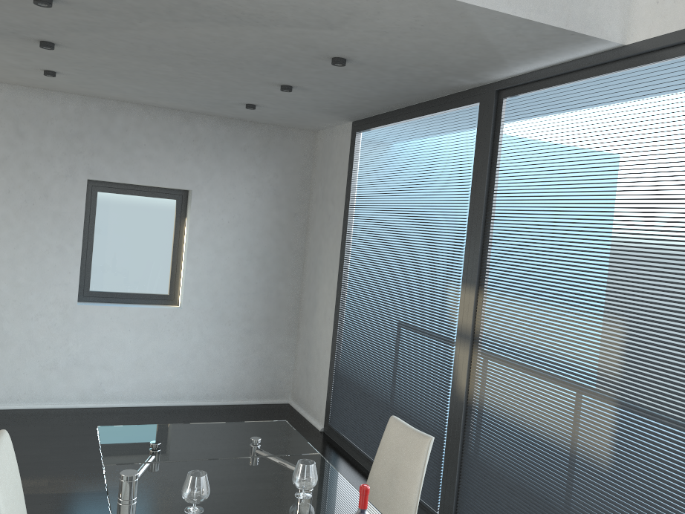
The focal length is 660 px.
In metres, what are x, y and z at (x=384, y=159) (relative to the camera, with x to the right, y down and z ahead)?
(0.32, -0.75, 5.07)

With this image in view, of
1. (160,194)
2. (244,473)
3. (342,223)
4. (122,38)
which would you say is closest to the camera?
(244,473)

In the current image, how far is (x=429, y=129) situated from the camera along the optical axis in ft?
14.5

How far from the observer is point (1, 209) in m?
5.46

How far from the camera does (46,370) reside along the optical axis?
5.69m

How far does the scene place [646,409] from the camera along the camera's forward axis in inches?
106

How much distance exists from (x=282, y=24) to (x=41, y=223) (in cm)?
348

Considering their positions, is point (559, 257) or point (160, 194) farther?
point (160, 194)

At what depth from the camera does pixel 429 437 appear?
2.69 meters

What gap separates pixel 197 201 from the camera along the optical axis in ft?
20.0

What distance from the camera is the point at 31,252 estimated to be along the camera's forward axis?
558 centimetres

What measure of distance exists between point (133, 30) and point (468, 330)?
2.47 m

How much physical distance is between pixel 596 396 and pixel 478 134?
66.2 inches

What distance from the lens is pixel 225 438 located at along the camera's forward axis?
123 inches

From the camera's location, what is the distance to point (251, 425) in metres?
3.36

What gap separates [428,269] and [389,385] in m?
0.95

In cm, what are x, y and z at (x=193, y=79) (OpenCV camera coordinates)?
(-103, -122, 454)

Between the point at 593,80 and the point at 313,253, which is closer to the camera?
the point at 593,80

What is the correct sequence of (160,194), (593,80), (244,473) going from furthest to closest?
(160,194) > (593,80) > (244,473)

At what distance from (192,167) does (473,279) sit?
3214 mm

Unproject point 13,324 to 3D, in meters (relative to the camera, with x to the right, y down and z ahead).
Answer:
(-2.77, 0.57, 5.57)

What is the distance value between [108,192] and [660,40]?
4730 mm

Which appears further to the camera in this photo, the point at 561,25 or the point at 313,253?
the point at 313,253
